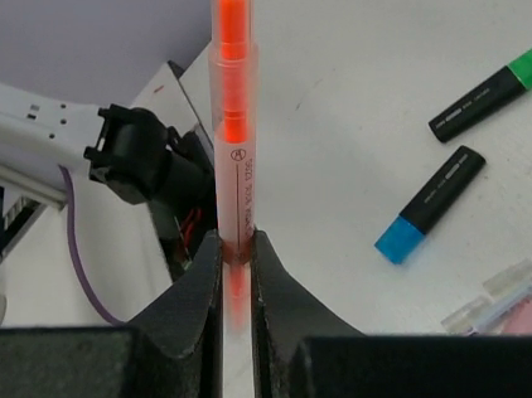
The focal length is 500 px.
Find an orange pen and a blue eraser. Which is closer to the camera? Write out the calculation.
Orange pen: pixel (232, 51), depth ≈ 9.6 cm
Blue eraser: pixel (401, 237), depth ≈ 38.0 cm
Depths: 9.6 < 38.0
Closer to the camera: orange pen
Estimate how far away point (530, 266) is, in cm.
31.9
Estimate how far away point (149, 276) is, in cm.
60.2
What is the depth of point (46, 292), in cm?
77.4
